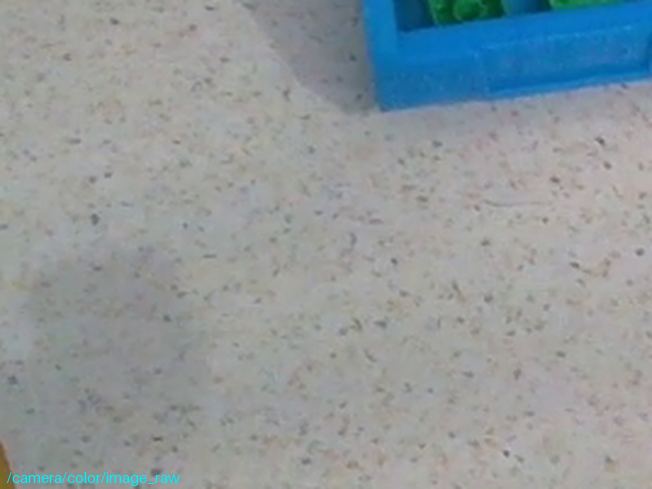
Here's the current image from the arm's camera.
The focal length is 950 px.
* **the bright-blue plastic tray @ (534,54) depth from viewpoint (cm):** 35.0
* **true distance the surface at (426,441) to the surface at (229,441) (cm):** 7.1
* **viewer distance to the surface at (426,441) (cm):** 34.2
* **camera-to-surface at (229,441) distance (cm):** 35.6
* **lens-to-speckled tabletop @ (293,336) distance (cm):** 36.9
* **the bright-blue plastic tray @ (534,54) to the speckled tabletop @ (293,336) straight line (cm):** 14.1
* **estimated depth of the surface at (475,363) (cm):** 35.1
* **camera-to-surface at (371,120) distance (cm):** 40.5
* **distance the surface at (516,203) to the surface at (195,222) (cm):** 13.1
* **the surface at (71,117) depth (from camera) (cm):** 43.3
